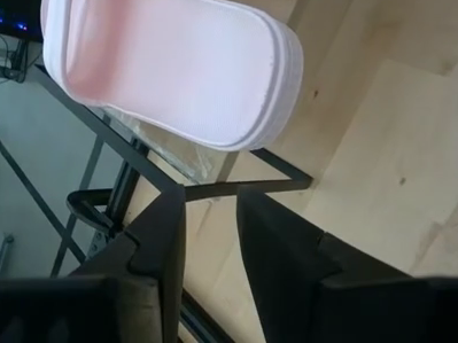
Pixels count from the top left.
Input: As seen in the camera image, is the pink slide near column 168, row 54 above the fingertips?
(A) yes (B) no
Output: A
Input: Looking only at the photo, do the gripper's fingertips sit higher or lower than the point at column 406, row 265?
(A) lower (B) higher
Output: B
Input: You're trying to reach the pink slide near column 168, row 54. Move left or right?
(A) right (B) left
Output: B
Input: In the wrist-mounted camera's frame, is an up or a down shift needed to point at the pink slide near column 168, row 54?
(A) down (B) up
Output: B
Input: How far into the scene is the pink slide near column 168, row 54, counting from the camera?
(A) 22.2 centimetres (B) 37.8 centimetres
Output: A
